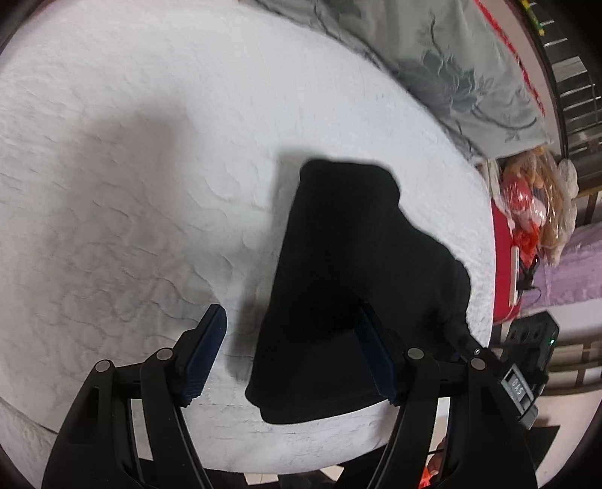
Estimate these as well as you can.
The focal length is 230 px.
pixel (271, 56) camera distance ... 16 centimeters
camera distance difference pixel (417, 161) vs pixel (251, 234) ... 12 centimeters
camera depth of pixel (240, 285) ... 12 centimeters
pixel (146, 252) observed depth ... 10 centimeters
